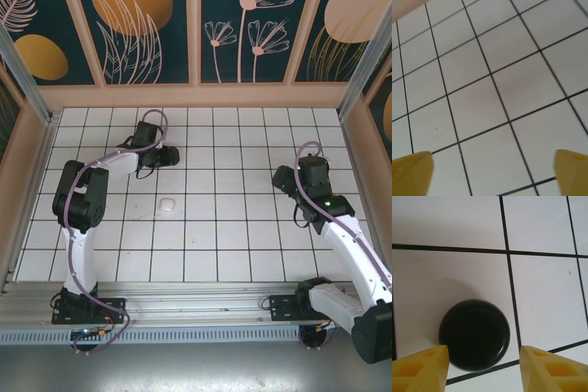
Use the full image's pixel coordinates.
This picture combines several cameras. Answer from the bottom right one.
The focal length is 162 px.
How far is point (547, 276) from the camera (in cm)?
16.9
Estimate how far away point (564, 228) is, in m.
0.190
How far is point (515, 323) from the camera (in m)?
0.146
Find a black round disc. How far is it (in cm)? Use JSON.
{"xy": [474, 334], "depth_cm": 10.2}
